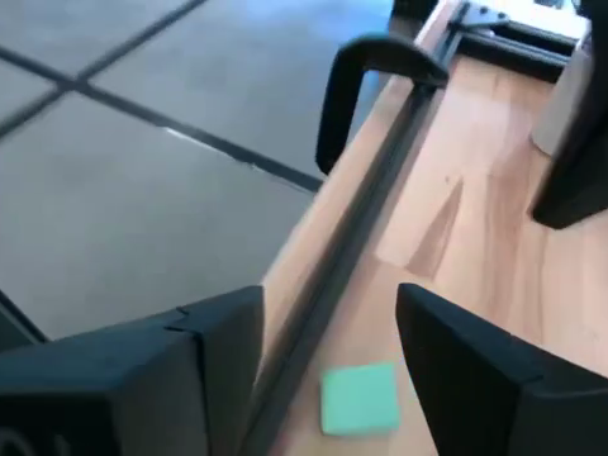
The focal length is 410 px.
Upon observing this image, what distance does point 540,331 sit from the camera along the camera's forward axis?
0.24 m

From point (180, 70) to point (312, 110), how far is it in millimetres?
619

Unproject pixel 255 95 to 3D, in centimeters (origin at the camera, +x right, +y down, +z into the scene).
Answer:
(-20.4, -55.0, 170.4)

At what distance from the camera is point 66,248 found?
116.1cm

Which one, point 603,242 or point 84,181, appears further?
point 84,181

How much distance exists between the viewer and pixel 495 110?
1.225ft

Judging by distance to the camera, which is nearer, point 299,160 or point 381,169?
point 381,169

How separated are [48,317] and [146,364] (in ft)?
3.90

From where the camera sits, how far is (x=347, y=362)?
0.22 metres

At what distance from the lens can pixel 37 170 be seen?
1341 mm

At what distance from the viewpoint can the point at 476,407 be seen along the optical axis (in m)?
0.07

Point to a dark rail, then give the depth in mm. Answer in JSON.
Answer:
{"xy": [346, 241], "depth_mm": 250}

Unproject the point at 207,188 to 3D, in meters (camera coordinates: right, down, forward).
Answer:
(-0.322, -0.132, 1.355)

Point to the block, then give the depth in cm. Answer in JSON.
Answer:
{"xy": [360, 399], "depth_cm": 20.1}

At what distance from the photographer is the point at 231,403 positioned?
74 millimetres

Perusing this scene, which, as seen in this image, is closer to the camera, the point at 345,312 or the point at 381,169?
the point at 345,312

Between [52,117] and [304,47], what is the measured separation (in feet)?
3.79

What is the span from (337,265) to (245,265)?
3.183 ft

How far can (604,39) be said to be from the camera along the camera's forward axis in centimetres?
13.8
